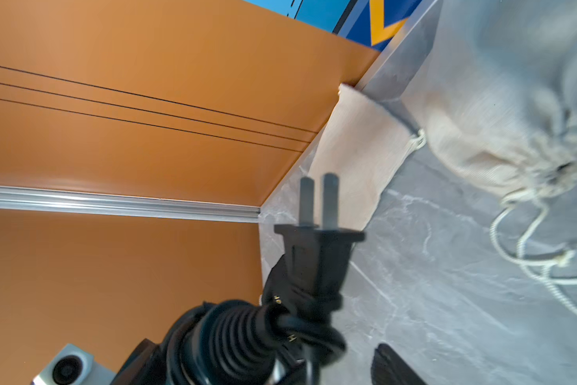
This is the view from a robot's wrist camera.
How deep is the white drawstring at (x=560, y=260) relative to the fingertips, in the gripper's pointing direction? (in centimeters) 10.8 centimeters
Side offset from my fingertips to the white drawstring at (x=560, y=260)? (in centimeters) right: 22.9 centimeters
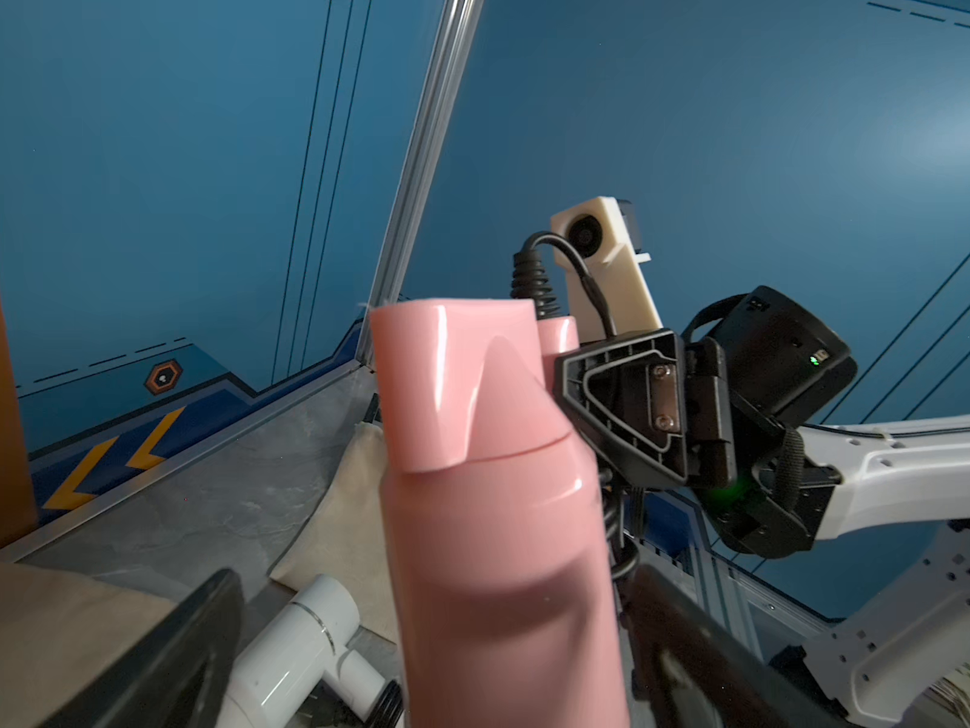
How deep is the pink hair dryer at (x=493, y=517) relative to the fingertips, in the gripper's pointing direction? (in centimeters) 0.6 centimeters
Side offset from my fingertips to the pink hair dryer at (x=493, y=517)? (in centimeters) right: 1.3 centimeters
